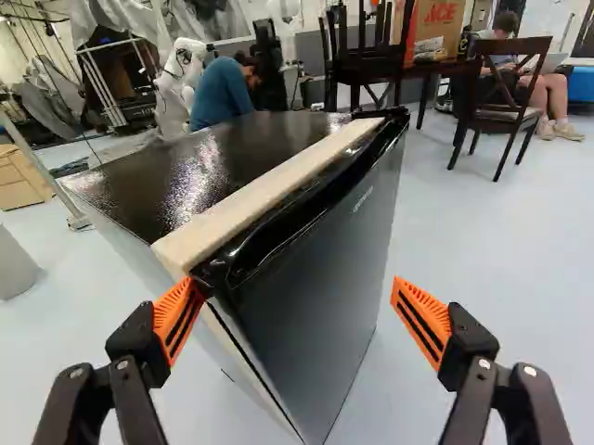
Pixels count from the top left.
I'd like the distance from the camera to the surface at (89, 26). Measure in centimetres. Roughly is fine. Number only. 312
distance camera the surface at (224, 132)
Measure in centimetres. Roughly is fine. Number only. 46
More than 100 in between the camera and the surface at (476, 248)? no
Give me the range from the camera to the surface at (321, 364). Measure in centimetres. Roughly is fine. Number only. 40
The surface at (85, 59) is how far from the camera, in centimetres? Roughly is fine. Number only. 347
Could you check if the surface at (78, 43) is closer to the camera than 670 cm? yes
